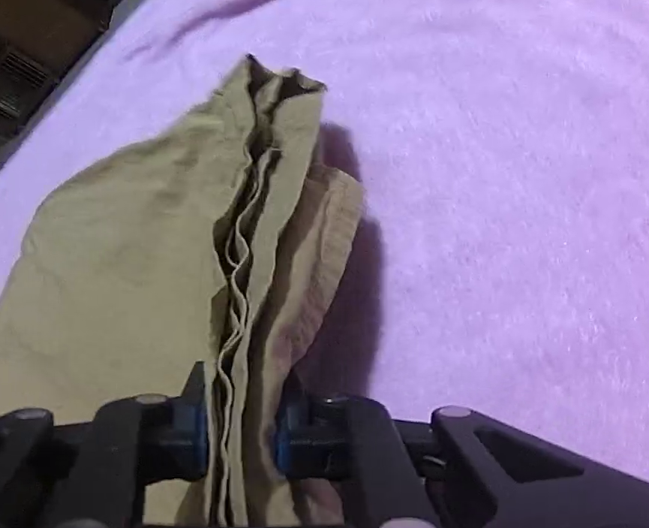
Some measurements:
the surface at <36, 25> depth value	208.8cm
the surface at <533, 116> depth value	19.7cm
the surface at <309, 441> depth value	9.7cm
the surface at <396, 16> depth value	28.1cm
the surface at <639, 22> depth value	17.6cm
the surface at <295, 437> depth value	9.8cm
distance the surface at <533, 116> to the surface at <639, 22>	6.0cm
